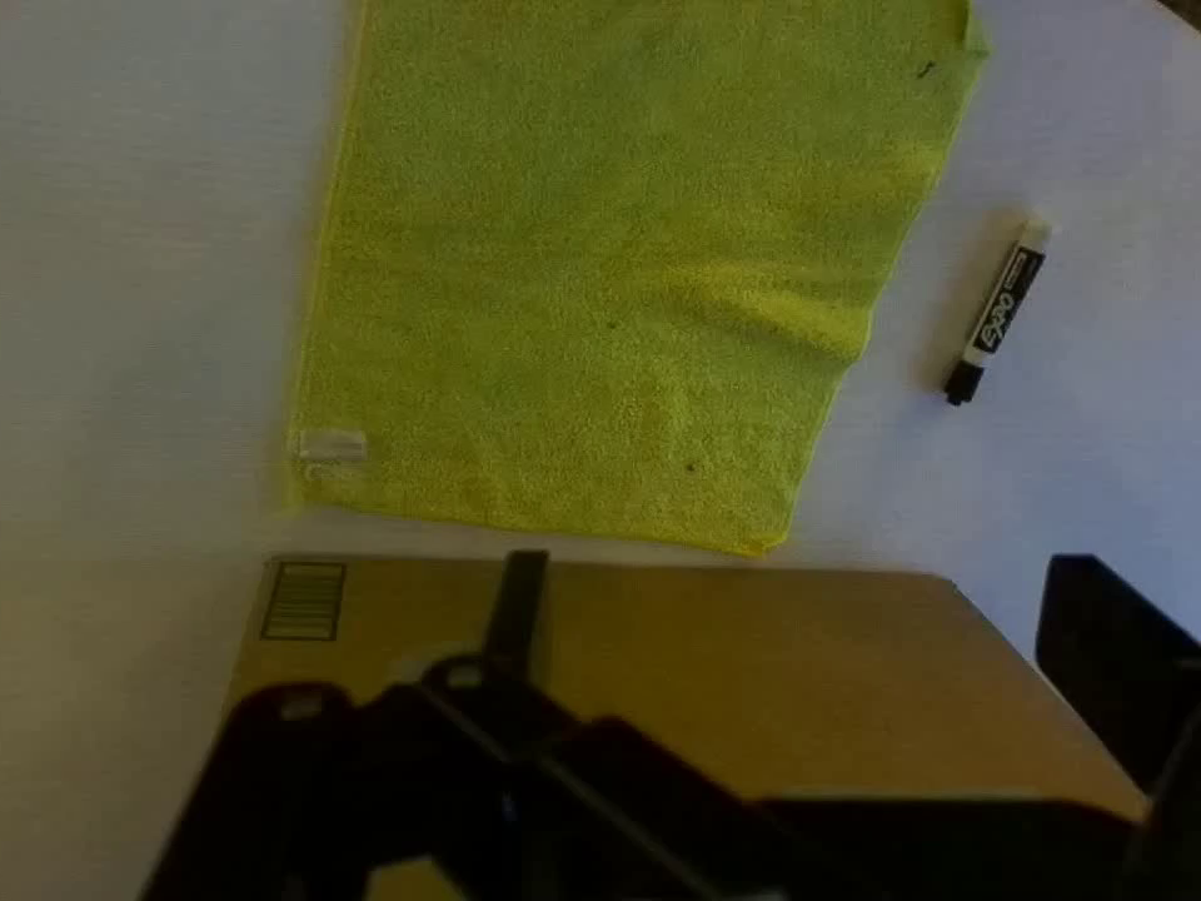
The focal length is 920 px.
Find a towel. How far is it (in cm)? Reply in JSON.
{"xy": [636, 170], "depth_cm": 49.1}
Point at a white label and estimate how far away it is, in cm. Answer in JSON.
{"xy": [329, 446], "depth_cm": 52.4}
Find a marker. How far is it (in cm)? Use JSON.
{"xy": [1025, 258], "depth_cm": 54.6}
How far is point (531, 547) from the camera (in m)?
0.580
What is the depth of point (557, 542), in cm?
58.2
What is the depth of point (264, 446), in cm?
52.1
